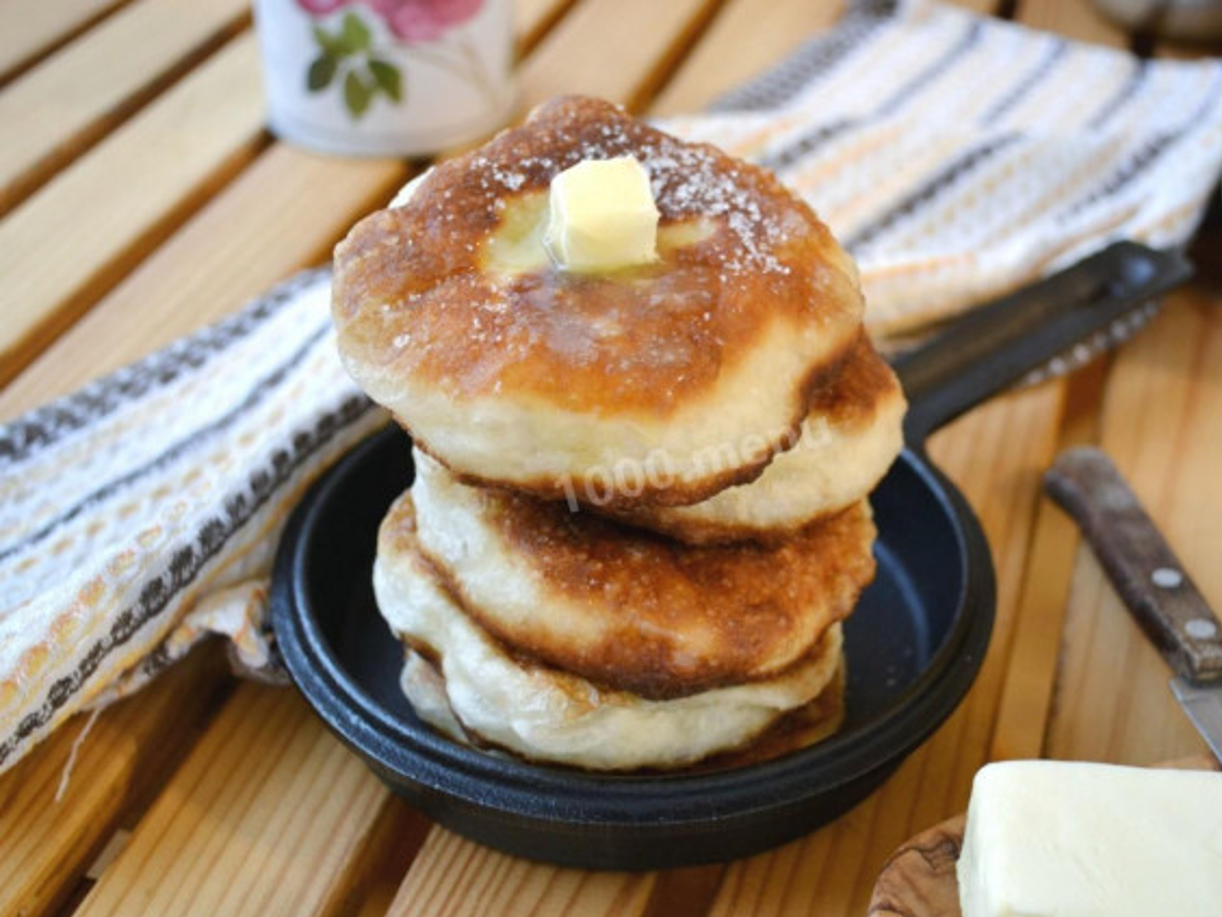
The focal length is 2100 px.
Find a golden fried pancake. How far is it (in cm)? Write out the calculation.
Pixel: (607, 337)
Opposite edges: (334, 306), (854, 332)
Size in pixels = √((854 − 334)² + (332 − 306)²) = 521 px
True size ≈ 10.3 cm
Depth = focal length × true size ÷ size in pixels = 2100 × 10.3 ÷ 521 = 41.5 cm
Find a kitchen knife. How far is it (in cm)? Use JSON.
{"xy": [1175, 621], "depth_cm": 49.5}
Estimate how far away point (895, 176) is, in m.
0.692
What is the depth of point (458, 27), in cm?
66.6
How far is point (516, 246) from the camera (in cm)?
43.8
